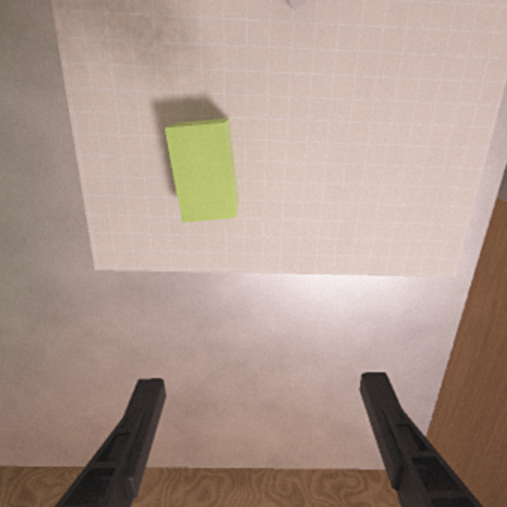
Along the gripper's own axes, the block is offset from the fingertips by 45 mm to the left, 27 mm up and 210 mm forward.
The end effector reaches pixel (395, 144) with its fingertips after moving 125 mm to the right, 39 mm up and 261 mm forward.
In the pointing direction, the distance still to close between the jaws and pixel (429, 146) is 261 mm.
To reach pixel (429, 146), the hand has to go right.
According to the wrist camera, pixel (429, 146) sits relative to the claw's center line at 37 mm up.
